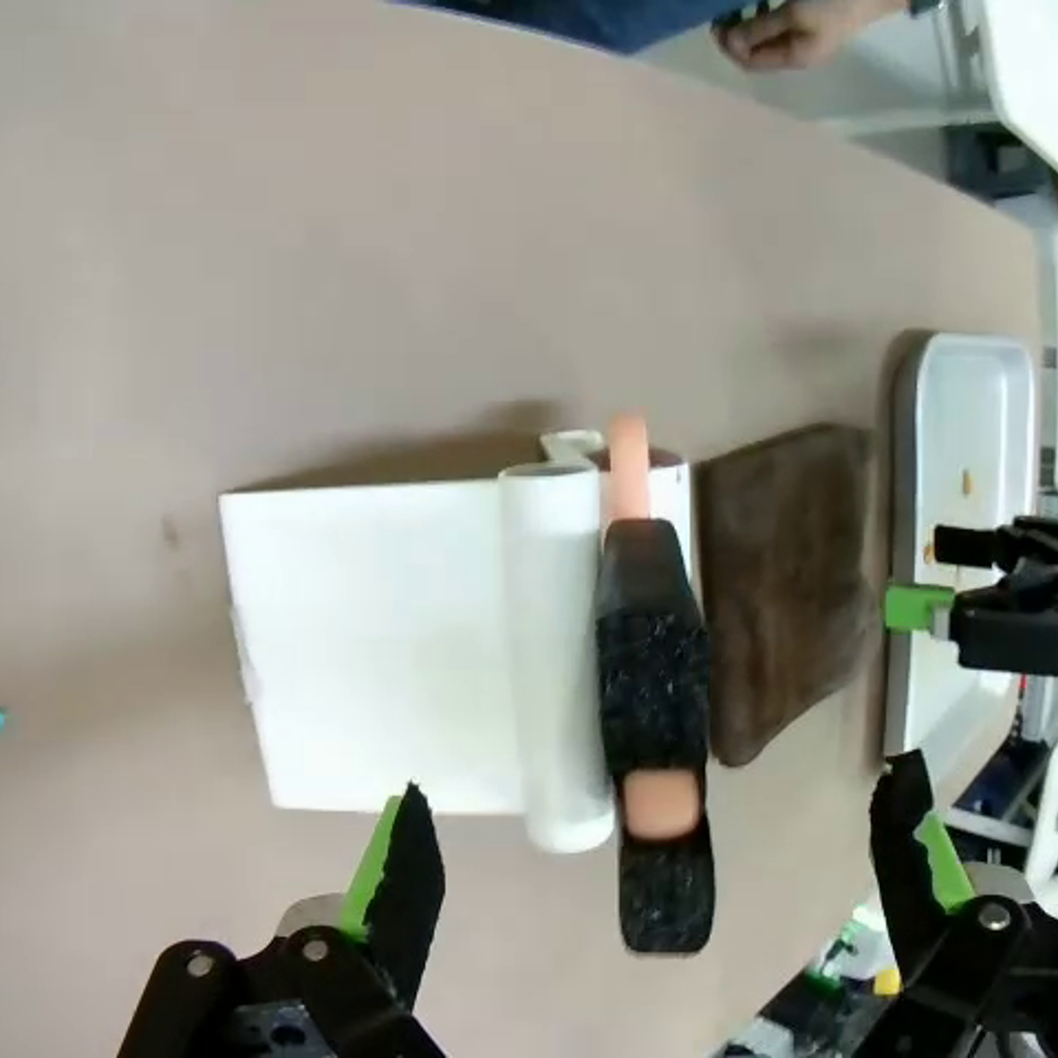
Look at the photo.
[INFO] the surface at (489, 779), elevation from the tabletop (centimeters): 5.9
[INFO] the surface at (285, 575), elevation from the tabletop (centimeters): 1.6
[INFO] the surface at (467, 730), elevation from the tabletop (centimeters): 5.6
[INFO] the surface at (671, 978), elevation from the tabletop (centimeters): 0.0
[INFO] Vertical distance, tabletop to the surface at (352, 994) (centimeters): 15.9
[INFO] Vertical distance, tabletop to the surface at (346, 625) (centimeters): 3.0
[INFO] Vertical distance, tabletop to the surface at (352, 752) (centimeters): 2.6
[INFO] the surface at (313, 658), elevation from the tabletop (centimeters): 2.0
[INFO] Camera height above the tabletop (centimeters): 23.2
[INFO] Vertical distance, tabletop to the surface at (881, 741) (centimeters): 0.0
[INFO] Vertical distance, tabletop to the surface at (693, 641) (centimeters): 14.7
